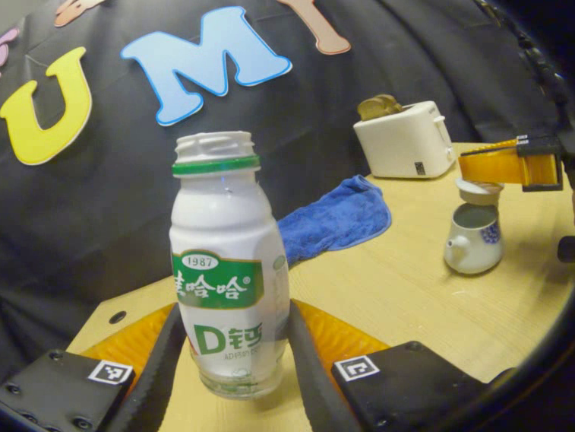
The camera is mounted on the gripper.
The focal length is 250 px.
What's the range from the camera to the surface at <265, 153>? 56.9 centimeters.
Depth to the tabletop seen at <394, 300>, please. 26.3 centimeters.
Pick the nearer of the surface at <229, 265> and the surface at <363, 122>. The surface at <229, 265>.
What is the true 3D distance from the tabletop seen at <394, 300> to the surface at <311, 300>? 11.7 centimeters.
How far away does the surface at <204, 55> sit from the point where this was shot? 46.1 centimeters.
